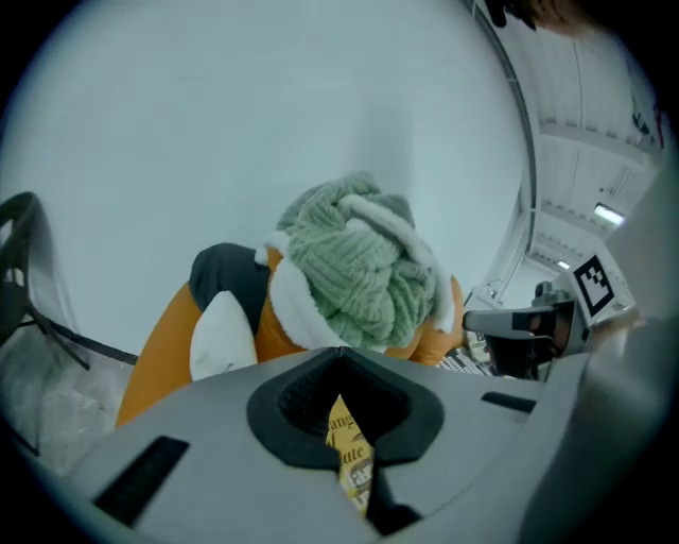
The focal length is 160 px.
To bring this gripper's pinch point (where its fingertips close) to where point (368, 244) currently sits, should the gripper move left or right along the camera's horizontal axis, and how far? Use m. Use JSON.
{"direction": "right", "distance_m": 0.046}

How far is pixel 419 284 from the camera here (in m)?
0.315

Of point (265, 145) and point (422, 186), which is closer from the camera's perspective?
point (265, 145)

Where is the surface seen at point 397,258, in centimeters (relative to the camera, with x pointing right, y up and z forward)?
(11.9, 2.1, 29.7)

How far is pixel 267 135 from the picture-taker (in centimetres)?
28.9

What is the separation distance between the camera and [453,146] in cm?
50.4

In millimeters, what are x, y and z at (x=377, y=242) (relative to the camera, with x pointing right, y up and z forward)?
(71, 46, 268)

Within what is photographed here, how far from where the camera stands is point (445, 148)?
0.493 meters

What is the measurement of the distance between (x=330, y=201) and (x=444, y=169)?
0.614m

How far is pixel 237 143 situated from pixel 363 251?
37.2 centimetres

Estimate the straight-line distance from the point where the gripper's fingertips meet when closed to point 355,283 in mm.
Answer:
147

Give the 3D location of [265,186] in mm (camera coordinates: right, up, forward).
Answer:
(-171, 201, 343)

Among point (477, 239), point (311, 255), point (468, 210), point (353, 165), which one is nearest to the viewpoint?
point (311, 255)

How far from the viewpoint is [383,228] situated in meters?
0.282

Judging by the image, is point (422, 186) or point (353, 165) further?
point (422, 186)

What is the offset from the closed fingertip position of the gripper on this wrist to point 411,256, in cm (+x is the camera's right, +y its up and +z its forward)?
(14.3, 7.9, 19.2)

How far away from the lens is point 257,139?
0.284 meters

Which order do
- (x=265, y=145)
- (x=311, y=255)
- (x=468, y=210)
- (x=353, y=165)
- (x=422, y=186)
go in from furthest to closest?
(x=468, y=210), (x=422, y=186), (x=353, y=165), (x=265, y=145), (x=311, y=255)

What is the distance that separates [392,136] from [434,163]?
0.237 m

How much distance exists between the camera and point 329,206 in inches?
10.95

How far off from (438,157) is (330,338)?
752 mm

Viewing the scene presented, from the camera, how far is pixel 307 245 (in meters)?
0.253

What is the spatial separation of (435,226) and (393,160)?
37.9cm

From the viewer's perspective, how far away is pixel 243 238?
1.227 feet

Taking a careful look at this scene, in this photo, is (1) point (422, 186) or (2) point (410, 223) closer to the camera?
(2) point (410, 223)

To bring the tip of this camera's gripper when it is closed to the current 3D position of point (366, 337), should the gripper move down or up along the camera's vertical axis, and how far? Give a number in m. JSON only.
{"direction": "down", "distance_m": 0.080}

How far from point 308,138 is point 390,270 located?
0.371m
